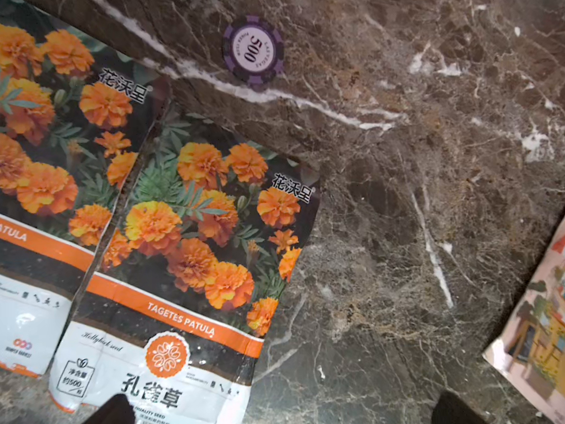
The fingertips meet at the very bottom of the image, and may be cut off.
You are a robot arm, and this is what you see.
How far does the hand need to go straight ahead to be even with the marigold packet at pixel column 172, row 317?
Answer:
8.2 centimeters
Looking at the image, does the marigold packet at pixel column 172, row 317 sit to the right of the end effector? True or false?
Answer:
false
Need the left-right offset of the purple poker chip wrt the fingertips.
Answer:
1.8 centimeters to the left
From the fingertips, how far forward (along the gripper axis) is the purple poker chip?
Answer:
17.2 centimeters
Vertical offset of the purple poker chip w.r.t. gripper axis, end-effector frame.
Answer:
9.6 centimeters up
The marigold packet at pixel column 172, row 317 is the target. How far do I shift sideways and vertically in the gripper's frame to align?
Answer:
6.3 centimeters to the left, then 3.9 centimeters down
